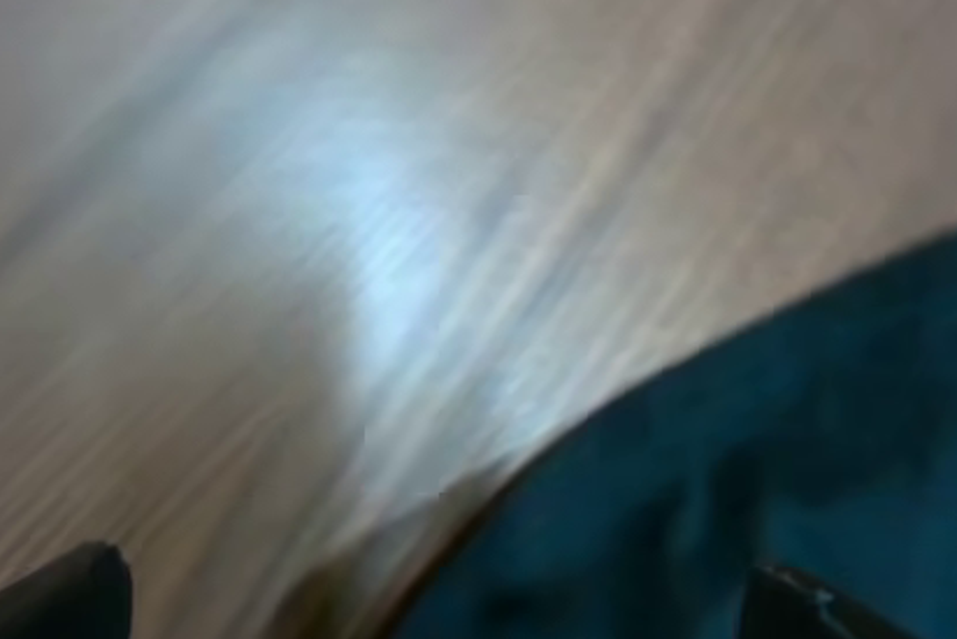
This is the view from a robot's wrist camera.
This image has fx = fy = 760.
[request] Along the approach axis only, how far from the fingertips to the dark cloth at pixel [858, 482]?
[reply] 11.1cm
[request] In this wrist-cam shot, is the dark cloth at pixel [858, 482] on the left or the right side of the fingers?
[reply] right
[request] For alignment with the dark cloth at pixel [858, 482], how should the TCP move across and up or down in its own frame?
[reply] right 12.7cm, down 7.2cm
